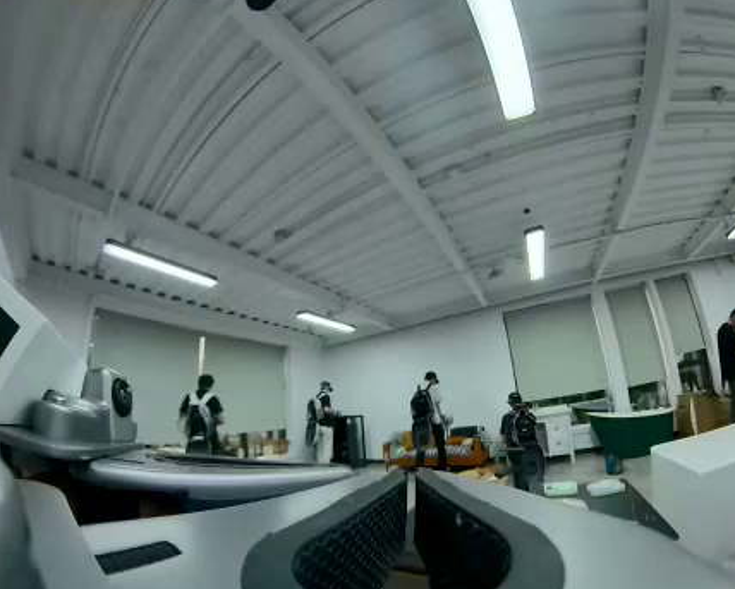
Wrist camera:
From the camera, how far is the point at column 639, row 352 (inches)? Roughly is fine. I'd estimate 101 inches.
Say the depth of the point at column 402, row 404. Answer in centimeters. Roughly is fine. It's 438 centimeters away.
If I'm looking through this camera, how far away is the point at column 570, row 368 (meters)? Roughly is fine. I'd say 3.20 meters.
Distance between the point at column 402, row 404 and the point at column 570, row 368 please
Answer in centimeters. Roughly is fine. roughly 298 centimeters
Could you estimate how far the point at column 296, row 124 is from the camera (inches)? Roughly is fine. The point at column 296, row 124 sits about 63 inches away.
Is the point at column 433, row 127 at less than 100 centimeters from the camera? no
